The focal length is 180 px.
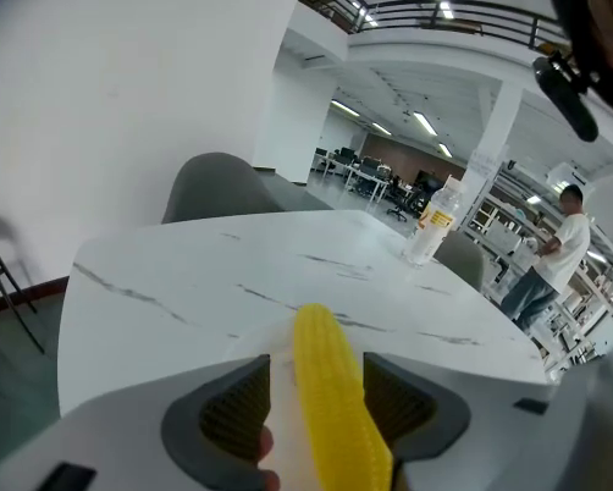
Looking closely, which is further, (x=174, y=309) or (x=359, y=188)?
(x=359, y=188)

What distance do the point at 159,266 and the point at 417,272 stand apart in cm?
44.4

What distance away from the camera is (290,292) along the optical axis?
215 millimetres

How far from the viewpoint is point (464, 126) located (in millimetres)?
2694

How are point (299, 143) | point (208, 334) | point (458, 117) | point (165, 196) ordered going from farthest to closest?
1. point (299, 143)
2. point (458, 117)
3. point (165, 196)
4. point (208, 334)

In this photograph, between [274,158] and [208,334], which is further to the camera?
[274,158]

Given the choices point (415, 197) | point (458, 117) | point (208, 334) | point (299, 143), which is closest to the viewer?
point (208, 334)

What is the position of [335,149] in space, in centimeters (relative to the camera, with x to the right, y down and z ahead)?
(87.1, -301.1, 545.5)

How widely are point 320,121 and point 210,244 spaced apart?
495.7 centimetres

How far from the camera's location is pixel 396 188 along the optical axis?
17.308ft

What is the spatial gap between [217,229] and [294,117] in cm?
448.7

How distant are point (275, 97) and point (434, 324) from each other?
14.713ft

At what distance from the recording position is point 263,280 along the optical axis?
0.221 meters

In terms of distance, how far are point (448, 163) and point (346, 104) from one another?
333.0cm

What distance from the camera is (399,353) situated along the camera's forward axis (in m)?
0.174

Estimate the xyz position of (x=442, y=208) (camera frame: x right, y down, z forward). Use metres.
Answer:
(0.254, -0.075, 0.298)

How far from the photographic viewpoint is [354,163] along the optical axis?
17.716 feet

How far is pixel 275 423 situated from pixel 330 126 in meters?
6.132

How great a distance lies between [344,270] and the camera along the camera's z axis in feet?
0.939

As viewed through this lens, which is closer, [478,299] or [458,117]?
[478,299]

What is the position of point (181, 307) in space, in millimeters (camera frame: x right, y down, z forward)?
(-124, 58, 156)

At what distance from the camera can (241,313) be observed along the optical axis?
0.564 feet

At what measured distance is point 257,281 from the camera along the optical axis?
0.216 meters
